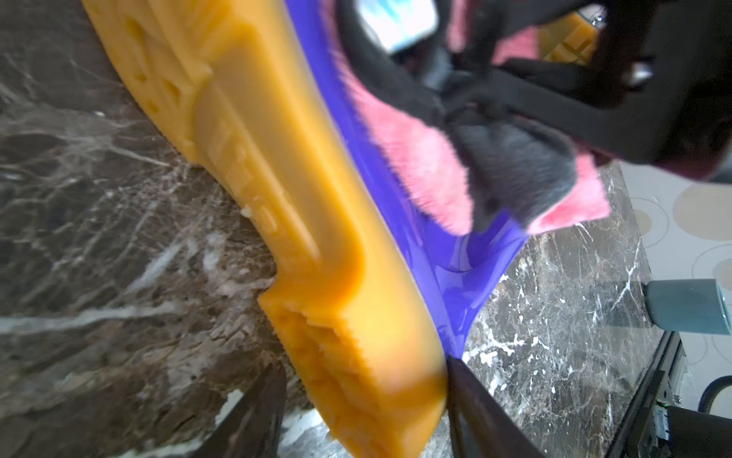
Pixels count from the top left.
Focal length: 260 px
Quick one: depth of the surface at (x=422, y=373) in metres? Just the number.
0.076
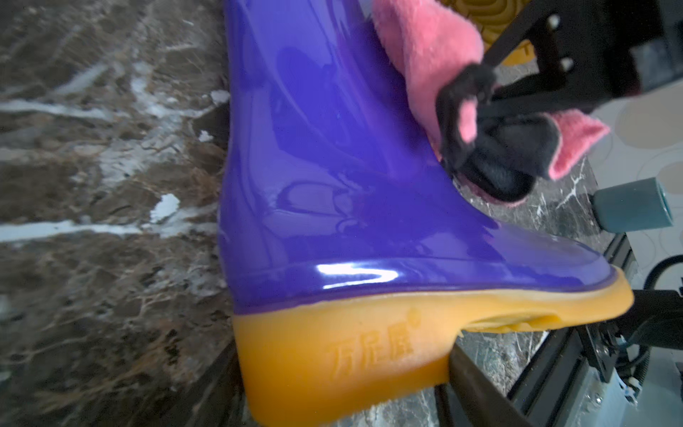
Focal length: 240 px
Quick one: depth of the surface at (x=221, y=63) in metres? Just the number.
0.125
